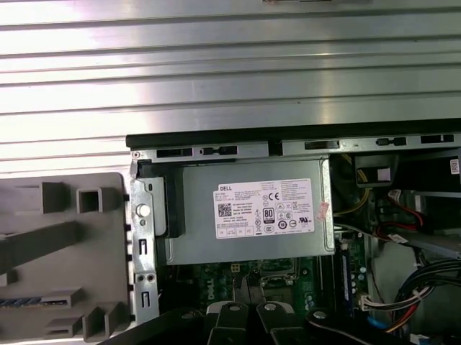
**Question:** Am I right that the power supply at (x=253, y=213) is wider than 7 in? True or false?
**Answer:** false

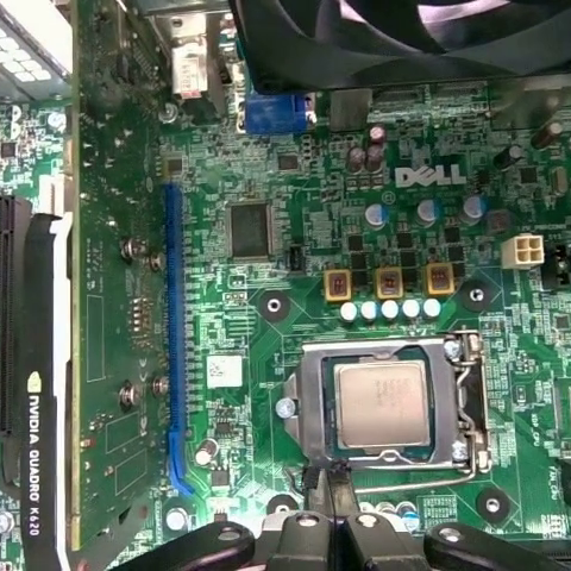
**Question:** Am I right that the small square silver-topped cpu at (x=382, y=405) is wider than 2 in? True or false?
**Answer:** false

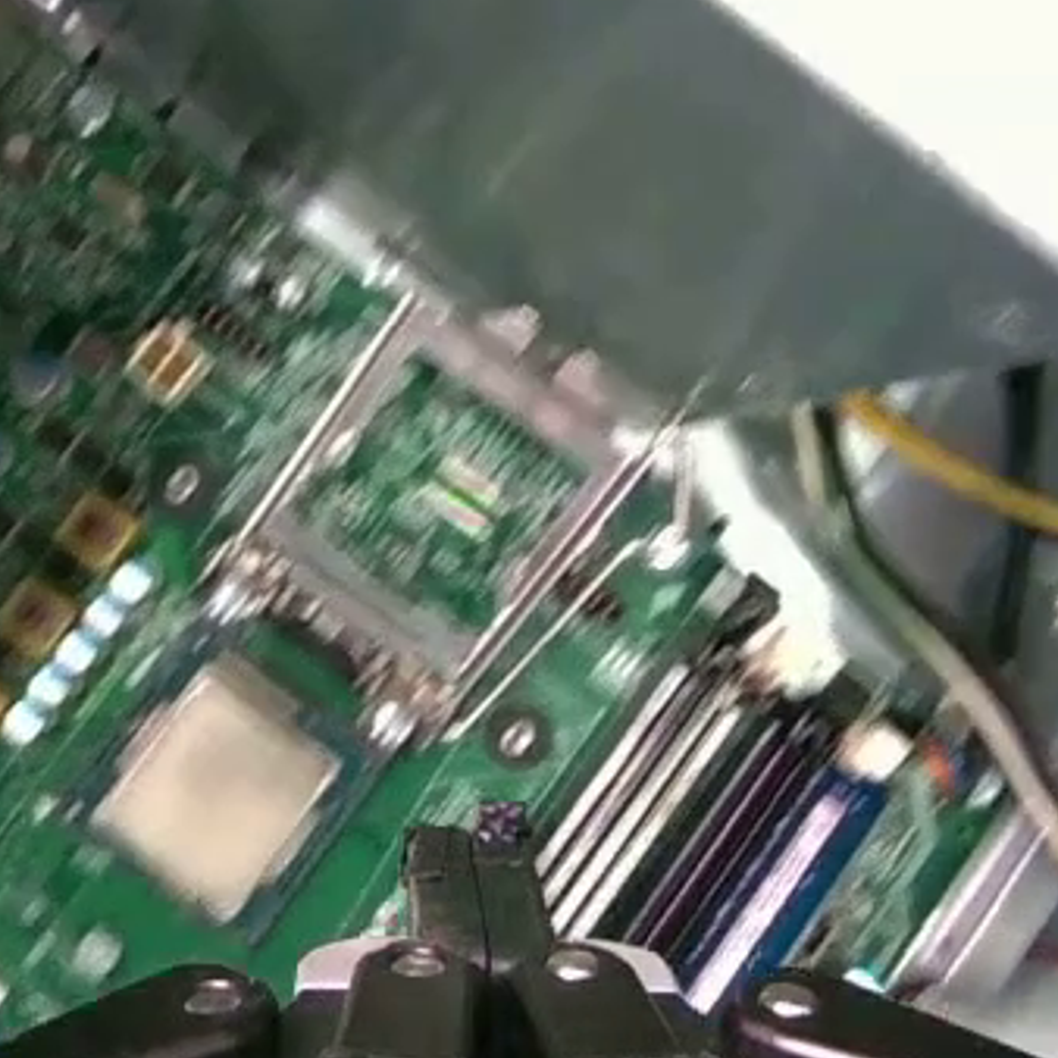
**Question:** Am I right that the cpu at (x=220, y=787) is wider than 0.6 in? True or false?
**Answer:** true

